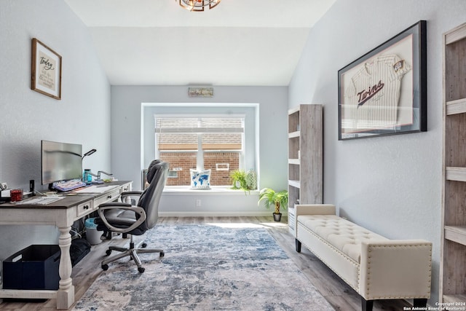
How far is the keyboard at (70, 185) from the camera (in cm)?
306.2
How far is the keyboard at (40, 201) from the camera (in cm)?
223.8
